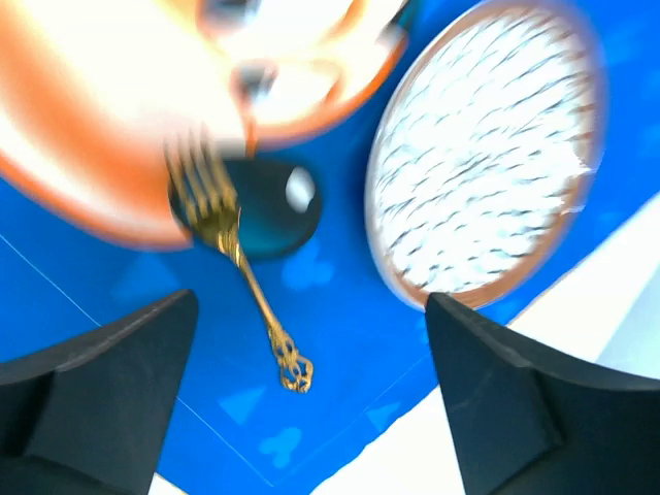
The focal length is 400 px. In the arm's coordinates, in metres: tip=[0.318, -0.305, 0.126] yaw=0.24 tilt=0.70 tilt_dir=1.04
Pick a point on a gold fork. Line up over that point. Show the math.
Gold fork: at (257, 293)
Where the gripper would land: (228, 223)
Gap right in the picture ≈ 0.014 m
Gap up in the picture ≈ -0.049 m
Picture right, in the arm's axes = (cos(yaw), sin(yaw)) = (cos(0.24), sin(0.24)) = (0.971, 0.238)
Picture up, in the arm's axes = (-sin(yaw), cos(yaw)) = (-0.238, 0.971)
Move = gap right · picture right + gap up · picture up = 0.014 · (0.971, 0.238) + (-0.049) · (-0.238, 0.971) = (0.025, -0.044) m
Goal = tip + move = (0.318, -0.305) + (0.025, -0.044) = (0.343, -0.349) m
Length of the move = √(0.025² + (-0.044)²) = 0.051 m
Lined up to begin with (within 0.02 m)? 0.051 ≥ 0.02, so no
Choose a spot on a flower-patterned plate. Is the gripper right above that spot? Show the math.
Flower-patterned plate: at (485, 165)
Where the gripper would land: (228, 223)
Gap right in the picture ≈ 0.192 m
Gap up in the picture ≈ 0.018 m
Picture right, in the arm's axes = (cos(yaw), sin(yaw)) = (cos(0.24), sin(0.24)) = (0.971, 0.238)
Picture up, in the arm's axes = (-sin(yaw), cos(yaw)) = (-0.238, 0.971)
Move = gap right · picture right + gap up · picture up = 0.192 · (0.971, 0.238) + 0.018 · (-0.238, 0.971) = (0.182, 0.063) m
Goal = tip + move = (0.318, -0.305) + (0.182, 0.063) = (0.500, -0.242) m
Length of the move = √(0.182² + 0.063²) = 0.193 m
Lined up (within 0.02 m)? 0.193 ≥ 0.02, so no
